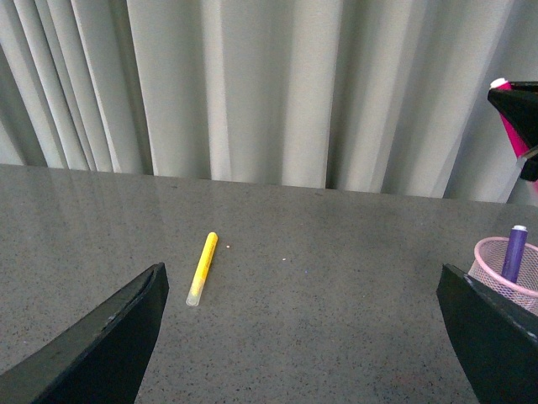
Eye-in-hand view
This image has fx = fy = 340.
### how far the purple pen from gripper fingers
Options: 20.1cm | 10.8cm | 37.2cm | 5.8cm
37.2cm

